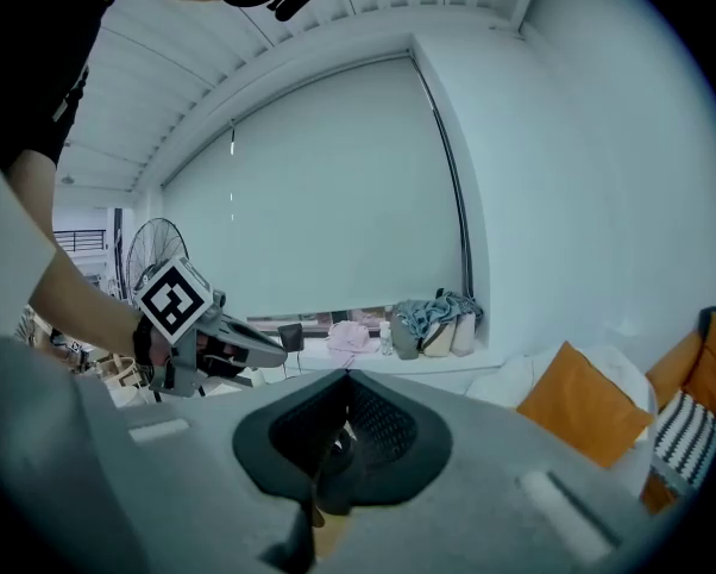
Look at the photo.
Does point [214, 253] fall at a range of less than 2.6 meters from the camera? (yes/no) Yes.
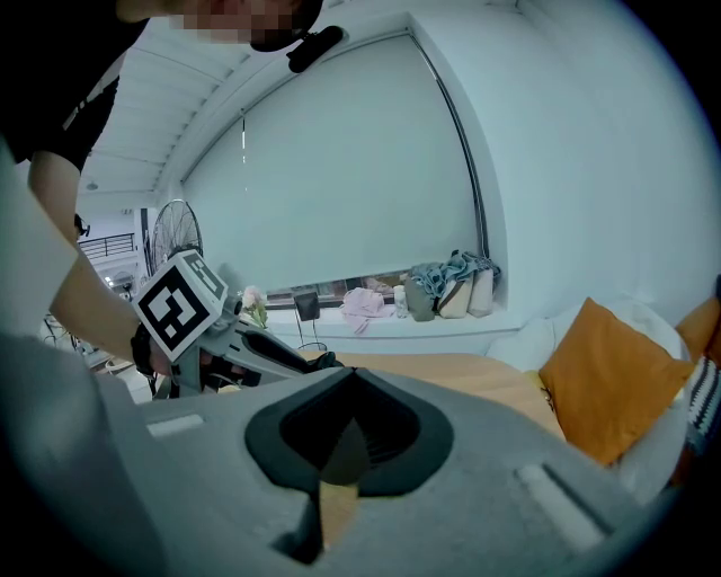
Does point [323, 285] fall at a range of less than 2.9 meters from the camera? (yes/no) Yes.
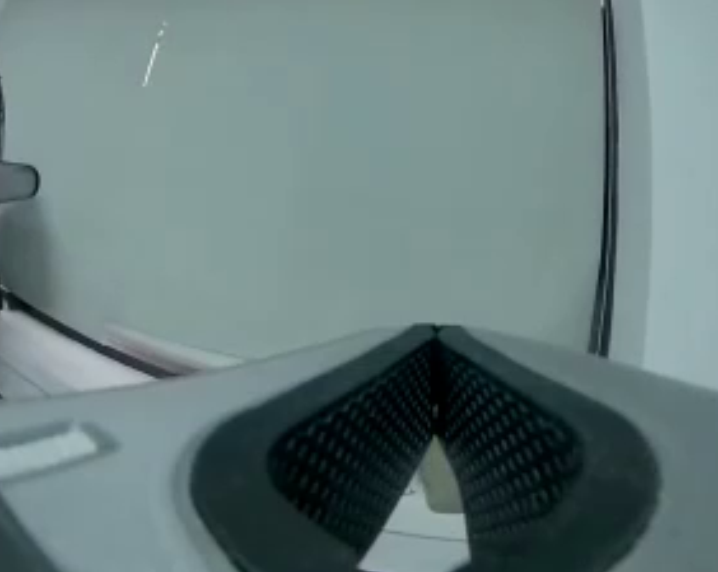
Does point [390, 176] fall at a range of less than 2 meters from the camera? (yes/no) Yes.
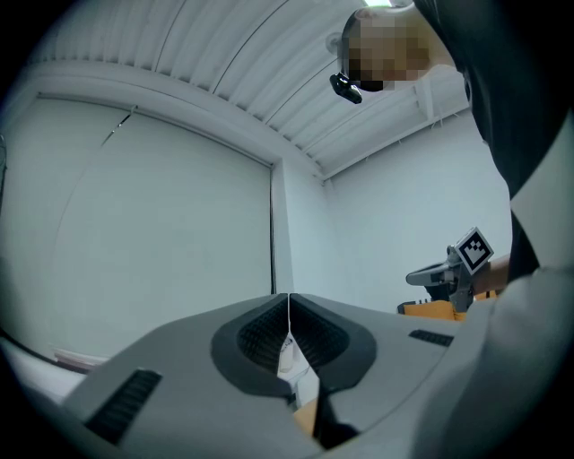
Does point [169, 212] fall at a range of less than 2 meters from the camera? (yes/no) Yes.
